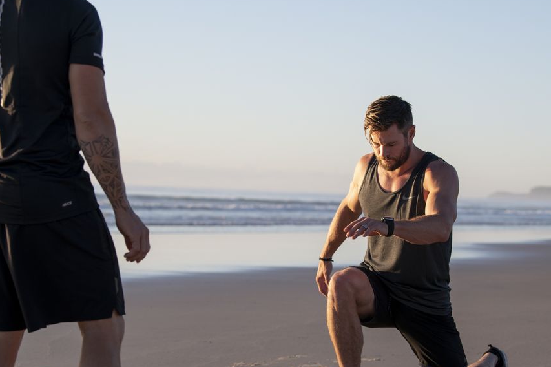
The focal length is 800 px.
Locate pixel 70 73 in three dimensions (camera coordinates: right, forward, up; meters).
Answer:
(-0.64, 2.54, 0.34)

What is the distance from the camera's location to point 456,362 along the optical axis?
3943 millimetres

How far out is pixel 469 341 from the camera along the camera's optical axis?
232 inches

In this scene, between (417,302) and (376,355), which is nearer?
(417,302)

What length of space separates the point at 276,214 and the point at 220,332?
19.8 meters

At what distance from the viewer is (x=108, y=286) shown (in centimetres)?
258

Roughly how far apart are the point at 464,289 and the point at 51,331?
191 inches

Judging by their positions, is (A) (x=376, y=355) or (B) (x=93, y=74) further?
(A) (x=376, y=355)

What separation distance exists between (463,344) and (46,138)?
4093 millimetres

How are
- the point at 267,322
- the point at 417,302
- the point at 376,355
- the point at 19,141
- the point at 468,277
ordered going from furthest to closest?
the point at 468,277 → the point at 267,322 → the point at 376,355 → the point at 417,302 → the point at 19,141

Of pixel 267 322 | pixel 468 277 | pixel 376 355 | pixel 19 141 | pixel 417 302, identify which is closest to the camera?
pixel 19 141

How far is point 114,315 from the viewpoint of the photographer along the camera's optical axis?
265cm

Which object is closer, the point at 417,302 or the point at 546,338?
the point at 417,302

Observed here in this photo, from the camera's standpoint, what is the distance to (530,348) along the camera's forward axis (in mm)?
5544

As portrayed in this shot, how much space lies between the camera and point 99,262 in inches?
101

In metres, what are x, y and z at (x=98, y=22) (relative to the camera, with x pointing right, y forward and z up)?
(-0.56, 2.59, 0.51)

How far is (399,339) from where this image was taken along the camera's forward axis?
5793 millimetres

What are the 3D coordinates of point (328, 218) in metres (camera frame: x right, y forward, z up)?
(1.65, 24.93, -1.08)

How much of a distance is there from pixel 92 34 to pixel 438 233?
6.24 ft

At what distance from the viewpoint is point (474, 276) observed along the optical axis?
10.0m

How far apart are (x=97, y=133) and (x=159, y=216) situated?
20.2 meters

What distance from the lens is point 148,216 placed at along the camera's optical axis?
22353 millimetres

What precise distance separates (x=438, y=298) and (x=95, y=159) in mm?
2097
